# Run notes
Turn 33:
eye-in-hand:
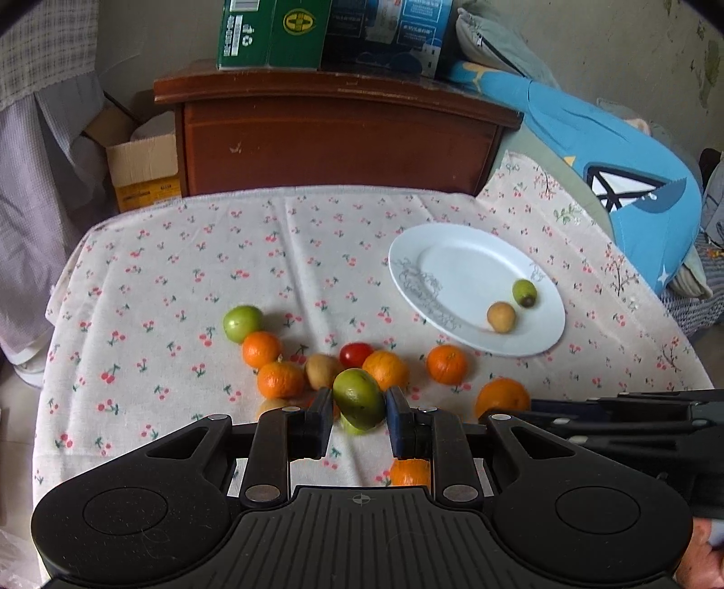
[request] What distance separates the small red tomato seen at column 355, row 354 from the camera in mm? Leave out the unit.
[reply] 245
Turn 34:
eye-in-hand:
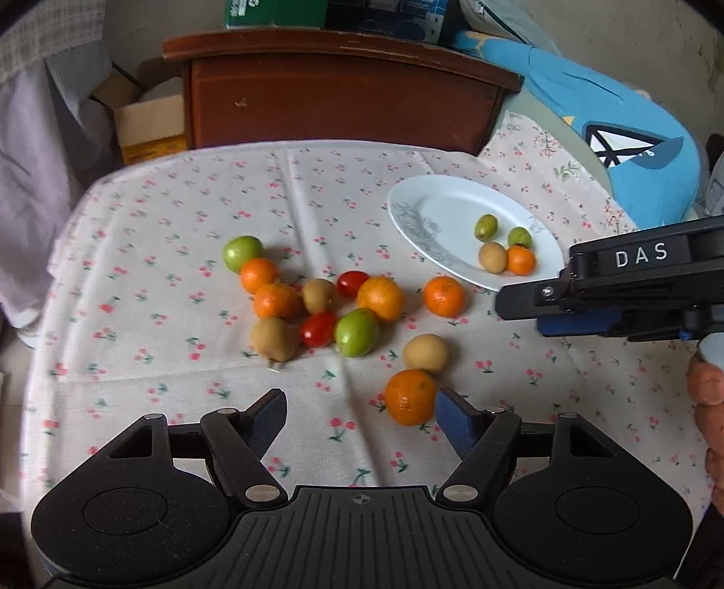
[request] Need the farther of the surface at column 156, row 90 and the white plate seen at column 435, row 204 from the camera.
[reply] surface at column 156, row 90
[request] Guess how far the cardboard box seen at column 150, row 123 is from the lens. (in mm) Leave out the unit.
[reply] 393
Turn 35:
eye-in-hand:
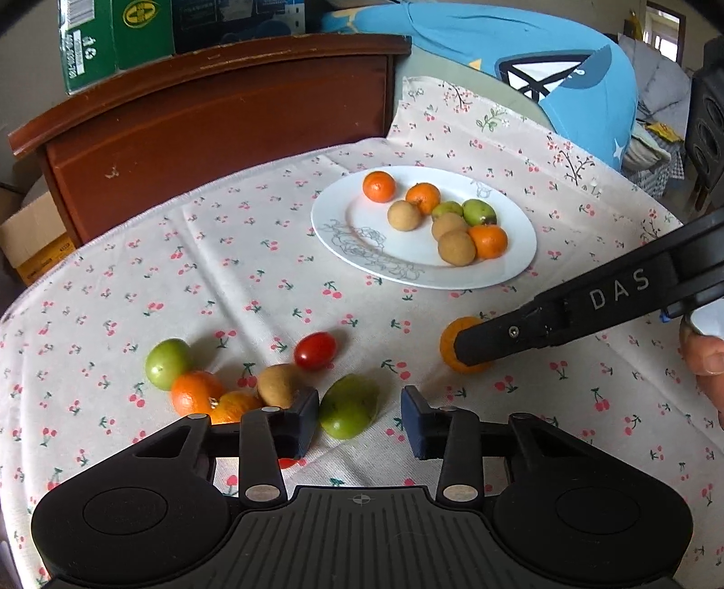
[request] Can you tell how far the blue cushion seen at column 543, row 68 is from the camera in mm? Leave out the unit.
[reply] 248
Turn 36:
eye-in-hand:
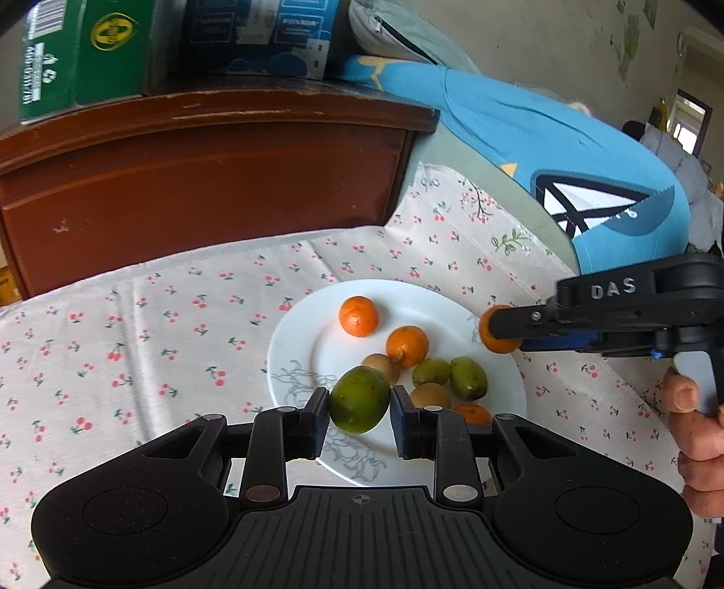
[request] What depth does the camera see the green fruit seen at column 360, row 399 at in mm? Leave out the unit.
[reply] 136
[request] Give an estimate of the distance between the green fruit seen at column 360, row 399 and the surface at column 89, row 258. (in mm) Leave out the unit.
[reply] 282
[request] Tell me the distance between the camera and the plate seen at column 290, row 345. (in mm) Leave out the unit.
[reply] 245
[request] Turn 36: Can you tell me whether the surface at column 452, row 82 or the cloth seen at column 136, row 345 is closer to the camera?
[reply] cloth seen at column 136, row 345
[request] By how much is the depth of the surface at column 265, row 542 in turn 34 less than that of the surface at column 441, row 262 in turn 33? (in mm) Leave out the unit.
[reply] 317
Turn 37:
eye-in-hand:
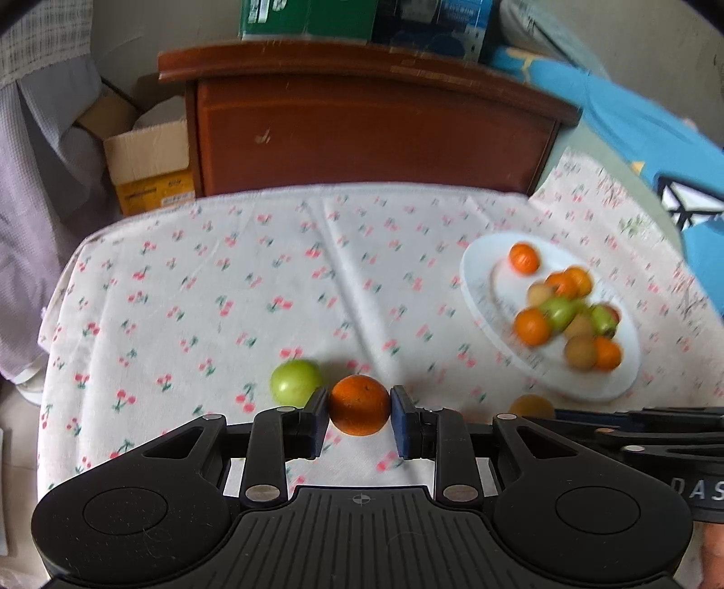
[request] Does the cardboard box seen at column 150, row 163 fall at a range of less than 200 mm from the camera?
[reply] No
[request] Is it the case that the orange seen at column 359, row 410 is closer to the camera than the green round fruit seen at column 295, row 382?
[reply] Yes
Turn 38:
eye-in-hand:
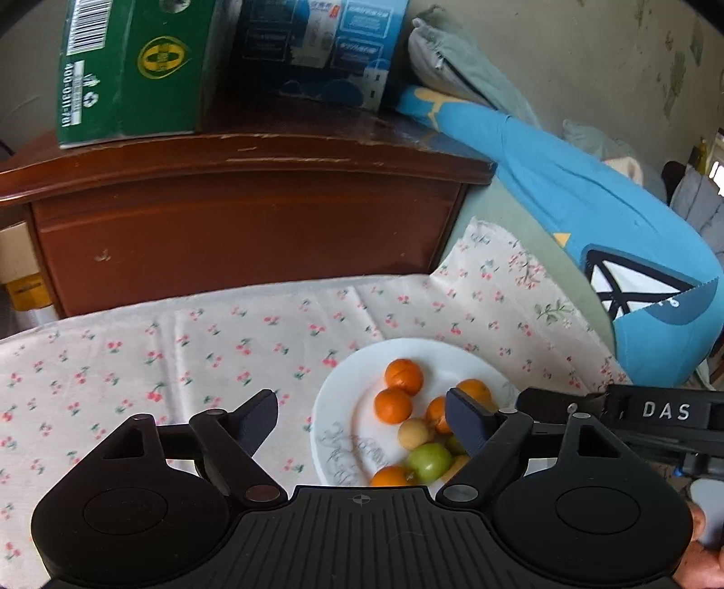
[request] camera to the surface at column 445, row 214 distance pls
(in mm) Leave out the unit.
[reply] 379
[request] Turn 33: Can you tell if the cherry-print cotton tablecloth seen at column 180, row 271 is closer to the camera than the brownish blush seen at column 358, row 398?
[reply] No
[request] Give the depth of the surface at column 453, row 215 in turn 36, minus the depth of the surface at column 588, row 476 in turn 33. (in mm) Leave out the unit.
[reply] 298
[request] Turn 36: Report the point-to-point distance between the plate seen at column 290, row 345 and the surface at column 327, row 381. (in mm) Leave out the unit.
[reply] 38
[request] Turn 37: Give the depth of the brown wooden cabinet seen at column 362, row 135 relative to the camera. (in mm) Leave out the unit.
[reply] 312
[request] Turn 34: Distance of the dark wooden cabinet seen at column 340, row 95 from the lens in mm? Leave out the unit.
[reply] 369
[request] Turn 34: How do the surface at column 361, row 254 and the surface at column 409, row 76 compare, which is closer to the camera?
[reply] surface at column 361, row 254
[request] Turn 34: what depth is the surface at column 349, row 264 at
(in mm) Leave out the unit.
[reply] 279
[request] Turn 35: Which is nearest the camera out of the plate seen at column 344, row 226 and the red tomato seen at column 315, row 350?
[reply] red tomato
